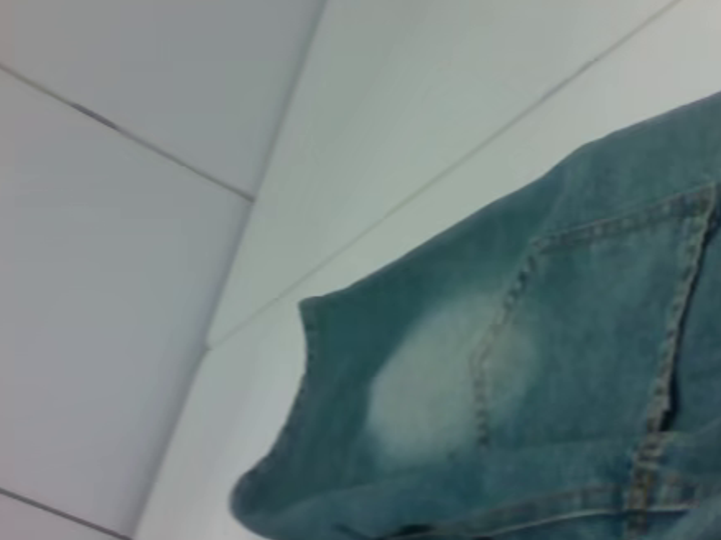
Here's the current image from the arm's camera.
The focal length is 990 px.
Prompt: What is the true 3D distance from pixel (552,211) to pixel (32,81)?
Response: It comes to 738 millimetres.

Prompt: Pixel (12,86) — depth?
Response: The camera is 1004 millimetres from pixel (12,86).

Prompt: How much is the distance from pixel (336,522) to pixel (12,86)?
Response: Estimated: 695 millimetres.

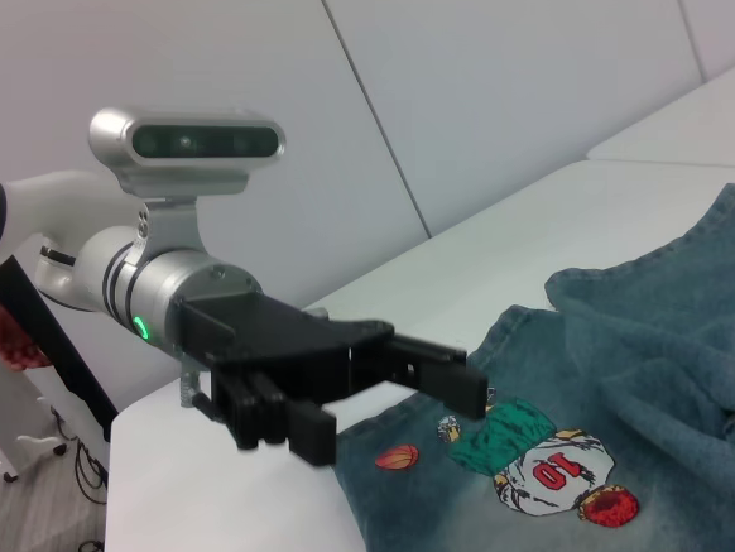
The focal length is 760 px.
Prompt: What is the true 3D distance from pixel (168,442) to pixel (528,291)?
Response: It comes to 333 millimetres.

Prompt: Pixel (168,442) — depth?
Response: The camera is 665 millimetres from pixel (168,442).

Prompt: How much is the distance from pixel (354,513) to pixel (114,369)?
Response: Estimated: 477 millimetres.

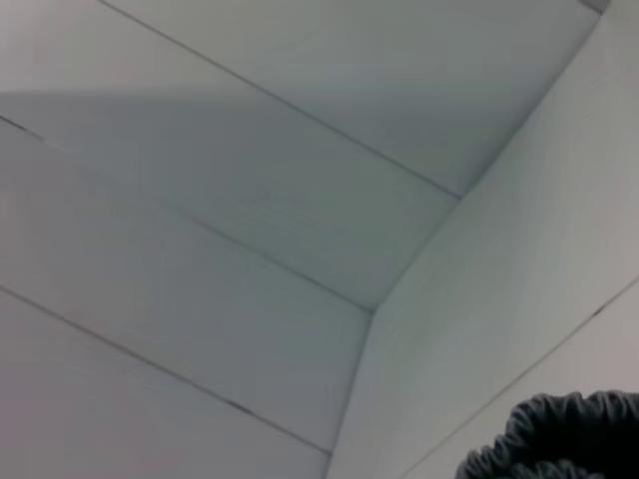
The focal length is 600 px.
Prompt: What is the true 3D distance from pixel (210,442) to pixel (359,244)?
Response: It comes to 468 millimetres.

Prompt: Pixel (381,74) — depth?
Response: The camera is 960 millimetres from pixel (381,74).

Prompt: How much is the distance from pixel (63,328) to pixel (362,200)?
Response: Estimated: 581 millimetres.

